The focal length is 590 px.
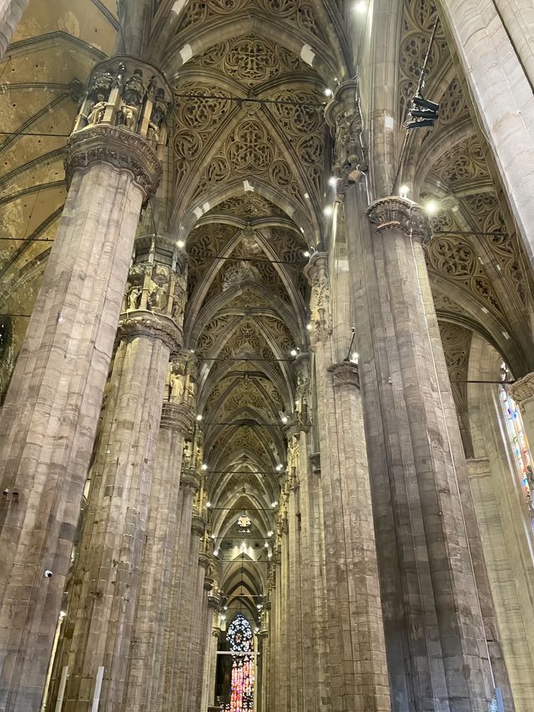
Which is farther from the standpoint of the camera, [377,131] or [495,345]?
[495,345]

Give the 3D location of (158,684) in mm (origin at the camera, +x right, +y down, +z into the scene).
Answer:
(-2618, 7965, 14312)

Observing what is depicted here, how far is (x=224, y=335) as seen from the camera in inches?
991

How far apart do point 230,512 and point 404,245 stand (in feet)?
110

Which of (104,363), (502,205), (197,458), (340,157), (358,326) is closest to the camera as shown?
(502,205)

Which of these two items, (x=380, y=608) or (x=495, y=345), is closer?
(x=380, y=608)

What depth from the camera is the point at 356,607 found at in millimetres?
11547

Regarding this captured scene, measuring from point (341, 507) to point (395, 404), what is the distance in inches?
190

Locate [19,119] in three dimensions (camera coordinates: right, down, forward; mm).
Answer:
(-6832, -6520, 16312)

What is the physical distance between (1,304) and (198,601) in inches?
666

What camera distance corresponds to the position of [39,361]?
7.90 m

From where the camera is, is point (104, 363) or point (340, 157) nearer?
point (104, 363)

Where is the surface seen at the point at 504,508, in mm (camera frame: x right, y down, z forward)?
(7516, 4834, 18703)

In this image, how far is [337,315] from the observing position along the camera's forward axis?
50.1 ft

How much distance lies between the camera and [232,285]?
75.0 feet

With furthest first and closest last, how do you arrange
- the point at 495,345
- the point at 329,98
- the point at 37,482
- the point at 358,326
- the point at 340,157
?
the point at 495,345, the point at 329,98, the point at 340,157, the point at 358,326, the point at 37,482

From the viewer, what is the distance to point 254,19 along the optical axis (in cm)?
1562

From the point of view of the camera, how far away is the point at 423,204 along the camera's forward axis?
611 inches

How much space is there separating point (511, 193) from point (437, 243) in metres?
13.5

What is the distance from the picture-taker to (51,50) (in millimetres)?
15812

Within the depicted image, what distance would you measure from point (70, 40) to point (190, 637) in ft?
68.3

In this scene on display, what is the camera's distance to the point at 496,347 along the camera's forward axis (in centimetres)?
1761

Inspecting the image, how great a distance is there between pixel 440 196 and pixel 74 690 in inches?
534
